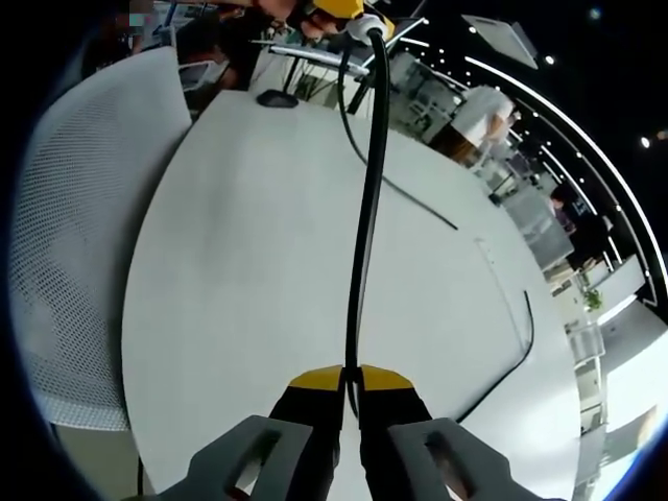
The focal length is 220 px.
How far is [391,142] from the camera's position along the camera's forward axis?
53.9 centimetres

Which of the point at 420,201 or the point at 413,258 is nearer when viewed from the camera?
the point at 413,258

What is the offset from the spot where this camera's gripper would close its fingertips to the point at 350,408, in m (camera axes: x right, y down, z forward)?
(0.001, 0.059, 0.026)

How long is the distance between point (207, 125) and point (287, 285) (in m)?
0.316

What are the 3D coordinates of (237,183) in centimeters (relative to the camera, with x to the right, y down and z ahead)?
(-12.7, -9.1, 23.0)

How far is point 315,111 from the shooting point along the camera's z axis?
45.9 cm

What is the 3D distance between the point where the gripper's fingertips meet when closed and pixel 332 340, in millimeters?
58

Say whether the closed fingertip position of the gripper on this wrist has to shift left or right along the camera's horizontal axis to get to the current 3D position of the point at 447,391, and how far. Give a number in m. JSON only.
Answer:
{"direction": "right", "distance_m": 0.111}

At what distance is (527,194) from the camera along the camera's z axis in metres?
0.809

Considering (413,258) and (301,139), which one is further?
(301,139)

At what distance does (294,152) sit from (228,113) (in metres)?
0.184

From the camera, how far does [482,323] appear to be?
0.945 ft

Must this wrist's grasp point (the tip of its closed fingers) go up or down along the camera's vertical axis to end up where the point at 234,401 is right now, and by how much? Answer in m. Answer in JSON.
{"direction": "down", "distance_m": 0.039}

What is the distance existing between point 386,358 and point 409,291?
9.0 cm

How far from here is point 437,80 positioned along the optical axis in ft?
10.996

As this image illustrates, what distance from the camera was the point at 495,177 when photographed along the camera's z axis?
7.628 feet

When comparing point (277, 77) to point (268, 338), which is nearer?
point (268, 338)

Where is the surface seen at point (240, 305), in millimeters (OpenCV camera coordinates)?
(-84, 37, 163)

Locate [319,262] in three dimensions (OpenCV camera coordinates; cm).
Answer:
(-2.4, 0.3, 22.2)

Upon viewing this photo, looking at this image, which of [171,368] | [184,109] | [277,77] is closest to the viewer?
[171,368]

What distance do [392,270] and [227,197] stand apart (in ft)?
0.688

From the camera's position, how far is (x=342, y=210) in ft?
0.924

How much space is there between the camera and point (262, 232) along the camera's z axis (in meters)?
0.210

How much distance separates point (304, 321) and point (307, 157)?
25.8 centimetres

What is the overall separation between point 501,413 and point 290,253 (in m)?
0.371

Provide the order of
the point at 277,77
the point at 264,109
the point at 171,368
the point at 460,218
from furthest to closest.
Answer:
the point at 277,77, the point at 460,218, the point at 264,109, the point at 171,368

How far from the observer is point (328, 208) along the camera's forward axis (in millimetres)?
271
